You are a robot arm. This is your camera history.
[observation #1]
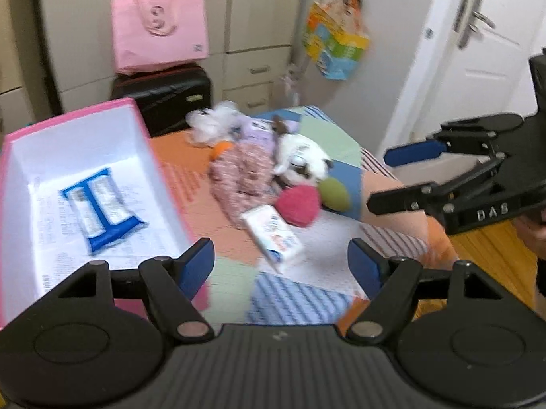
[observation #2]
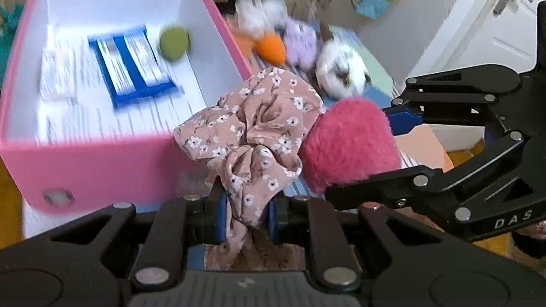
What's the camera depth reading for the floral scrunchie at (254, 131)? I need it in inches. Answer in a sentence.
It's about 6.1in away.

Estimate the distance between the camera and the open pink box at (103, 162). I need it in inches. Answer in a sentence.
The open pink box at (103, 162) sits about 7.7in away.

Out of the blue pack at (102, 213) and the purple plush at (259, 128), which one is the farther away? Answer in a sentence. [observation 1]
The farther one is the purple plush.

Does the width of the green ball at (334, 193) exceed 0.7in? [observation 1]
Yep

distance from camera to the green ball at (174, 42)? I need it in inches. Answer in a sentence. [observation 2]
I'd say 15.9in.

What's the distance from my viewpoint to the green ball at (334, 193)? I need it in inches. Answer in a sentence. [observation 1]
The camera is 15.8in from the green ball at (334, 193).

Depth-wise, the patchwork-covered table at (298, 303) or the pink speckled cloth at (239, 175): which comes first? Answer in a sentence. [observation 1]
That's the patchwork-covered table.

